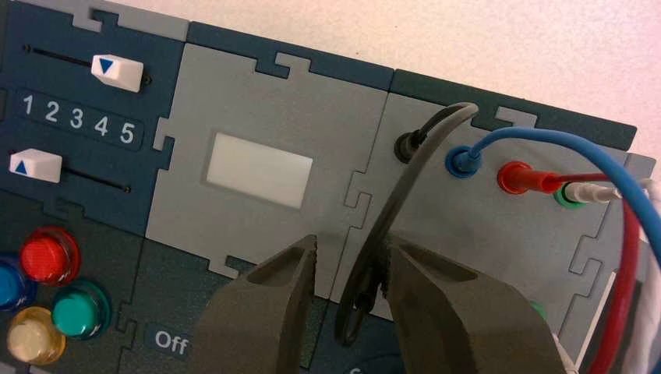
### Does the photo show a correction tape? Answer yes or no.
no

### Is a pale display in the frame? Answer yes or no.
yes

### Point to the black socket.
(405, 147)

